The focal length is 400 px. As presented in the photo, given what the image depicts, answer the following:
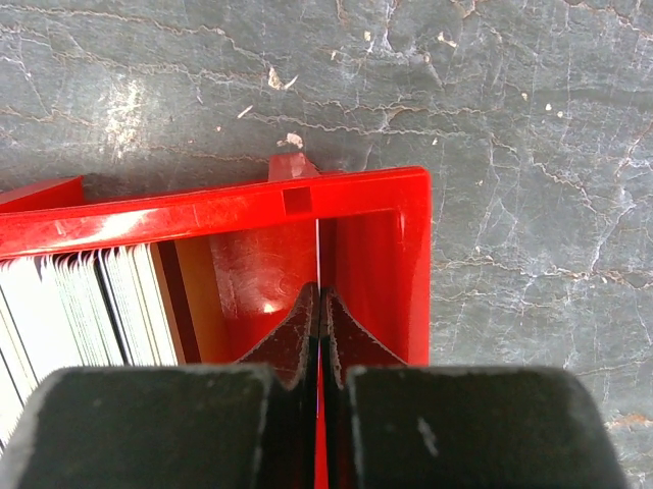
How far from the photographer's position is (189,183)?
17.2cm

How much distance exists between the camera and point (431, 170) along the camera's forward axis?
18.5cm

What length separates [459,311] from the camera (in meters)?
0.211

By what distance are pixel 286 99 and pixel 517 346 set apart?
18.1 centimetres

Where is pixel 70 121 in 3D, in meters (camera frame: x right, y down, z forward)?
(-0.101, -0.050, 0.158)

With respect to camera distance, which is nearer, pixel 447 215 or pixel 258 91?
pixel 258 91

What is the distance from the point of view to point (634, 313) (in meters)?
0.228

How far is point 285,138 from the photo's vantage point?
6.74 inches

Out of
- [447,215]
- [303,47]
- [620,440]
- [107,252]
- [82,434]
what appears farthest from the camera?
[620,440]

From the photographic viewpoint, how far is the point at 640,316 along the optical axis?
22.9 centimetres

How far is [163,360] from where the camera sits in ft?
0.437

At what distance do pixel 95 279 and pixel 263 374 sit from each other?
0.353ft

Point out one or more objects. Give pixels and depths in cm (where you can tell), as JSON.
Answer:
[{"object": "bin", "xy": [378, 194], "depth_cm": 10.2}, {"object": "thin pale edge-on card", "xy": [317, 254]}, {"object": "cards", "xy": [82, 306], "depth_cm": 12.3}]

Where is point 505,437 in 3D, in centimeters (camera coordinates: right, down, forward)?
(1.4, 1.5, 3.0)

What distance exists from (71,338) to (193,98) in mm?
100

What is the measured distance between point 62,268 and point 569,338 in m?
0.249

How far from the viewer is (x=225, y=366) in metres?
0.035

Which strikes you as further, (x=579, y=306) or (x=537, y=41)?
(x=579, y=306)
